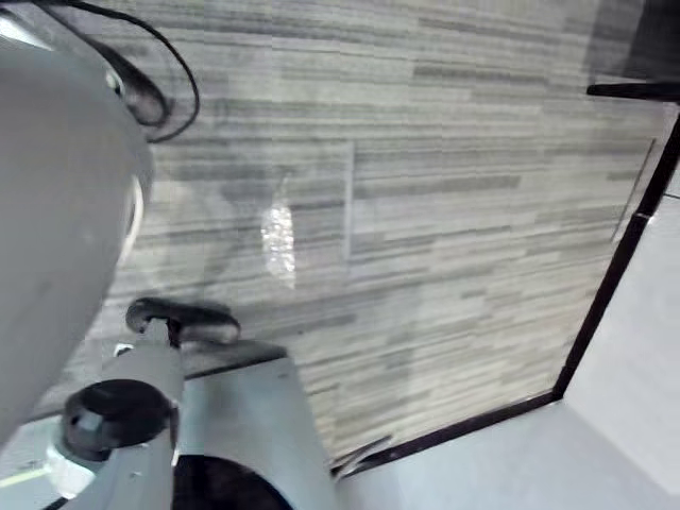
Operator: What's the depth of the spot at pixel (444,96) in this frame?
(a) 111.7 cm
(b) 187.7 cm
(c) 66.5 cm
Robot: (c)
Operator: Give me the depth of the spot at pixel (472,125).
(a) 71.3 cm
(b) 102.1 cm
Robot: (a)
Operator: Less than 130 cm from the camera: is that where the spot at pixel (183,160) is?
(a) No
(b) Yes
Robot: (b)
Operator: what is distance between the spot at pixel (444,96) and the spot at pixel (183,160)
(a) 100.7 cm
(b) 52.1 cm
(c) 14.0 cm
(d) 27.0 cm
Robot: (b)
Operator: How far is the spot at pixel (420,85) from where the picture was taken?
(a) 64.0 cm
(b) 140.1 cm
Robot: (a)
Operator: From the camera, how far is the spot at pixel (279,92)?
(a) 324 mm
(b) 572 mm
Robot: (b)
